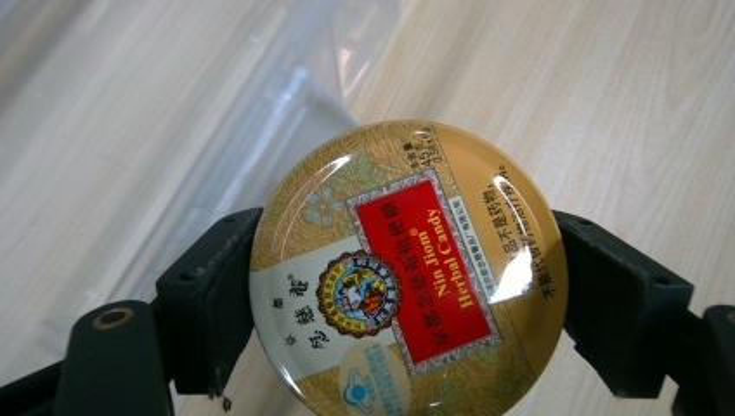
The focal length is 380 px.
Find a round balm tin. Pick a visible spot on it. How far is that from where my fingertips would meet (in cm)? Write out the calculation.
Where the fingertips would meet: pixel (399, 233), depth ≈ 11.4 cm
Round balm tin: pixel (409, 262), depth ≈ 7.8 cm
Forward = object depth - fingertip depth = 7.8 - 11.4 = -3.6 cm
Right of the fingertips ≈ -0.1 cm
Down from the fingertips ≈ 0.4 cm
Total distance = √(forward² + right² + down²) = √((-3.6)² + (-0.1)² + 0.4²) = 3.6 cm
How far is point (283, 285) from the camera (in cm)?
7.8
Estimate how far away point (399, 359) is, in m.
0.077
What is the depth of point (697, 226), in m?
0.197
